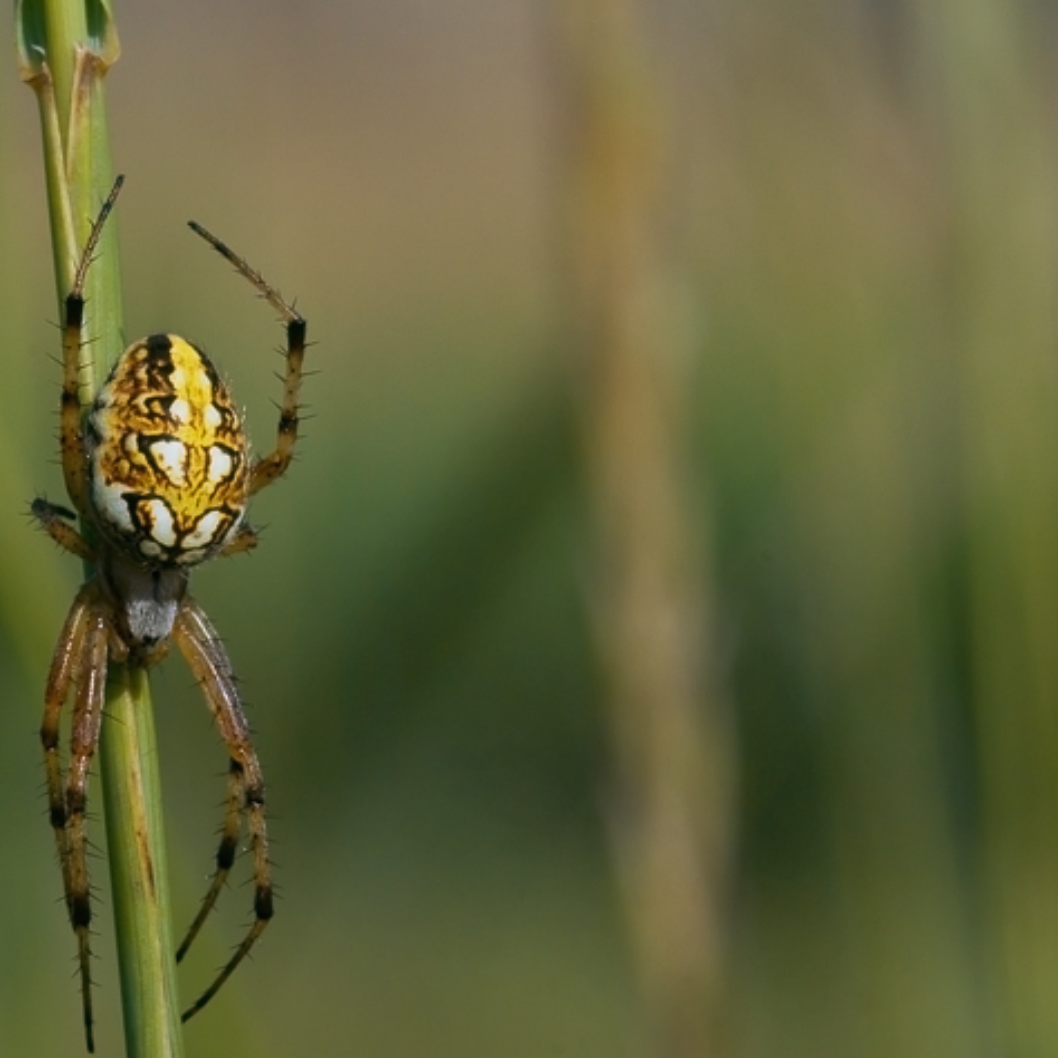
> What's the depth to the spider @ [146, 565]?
0.075 m.
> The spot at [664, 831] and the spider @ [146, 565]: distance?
0.024 m.
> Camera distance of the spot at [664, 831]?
0.057 m.
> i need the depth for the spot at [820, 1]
0.074 m.
